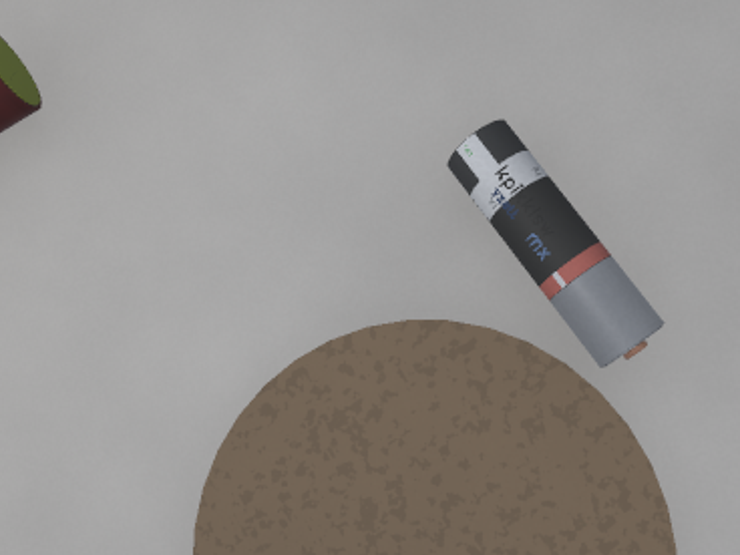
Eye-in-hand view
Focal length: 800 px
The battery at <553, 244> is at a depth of 0.147m.
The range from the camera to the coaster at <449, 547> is 0.150m.
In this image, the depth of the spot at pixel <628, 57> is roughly 0.165m.
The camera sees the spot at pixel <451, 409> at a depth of 0.155m.
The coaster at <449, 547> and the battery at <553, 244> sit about 0.061m from each other.
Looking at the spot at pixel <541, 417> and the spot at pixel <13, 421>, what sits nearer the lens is the spot at pixel <541, 417>.
